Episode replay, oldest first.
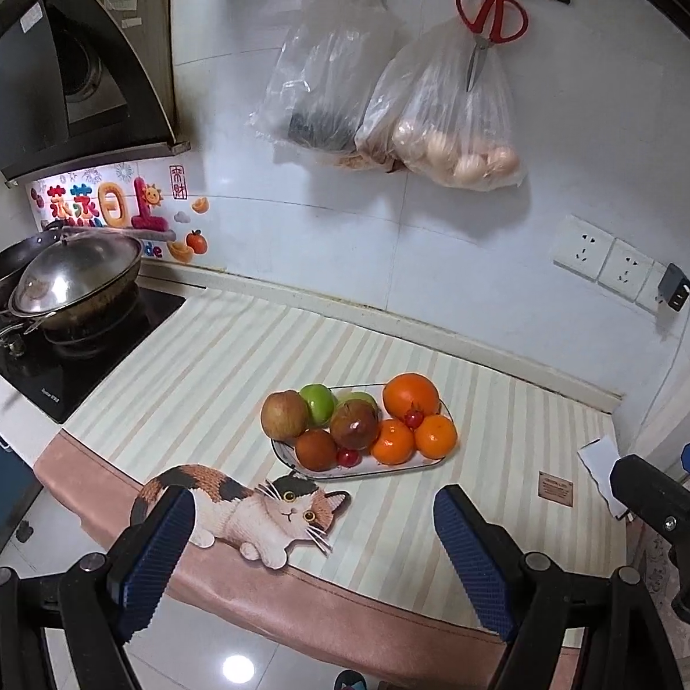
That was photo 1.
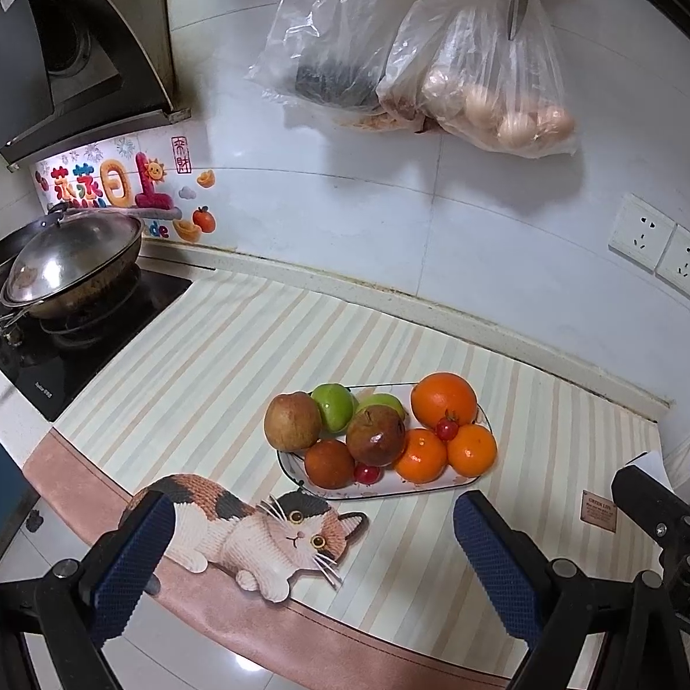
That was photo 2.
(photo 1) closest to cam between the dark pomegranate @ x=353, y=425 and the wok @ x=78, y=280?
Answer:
the dark pomegranate
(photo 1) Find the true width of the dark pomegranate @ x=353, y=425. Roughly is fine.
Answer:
approx. 6 cm
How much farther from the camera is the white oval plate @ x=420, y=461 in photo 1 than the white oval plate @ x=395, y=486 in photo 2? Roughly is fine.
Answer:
9 cm
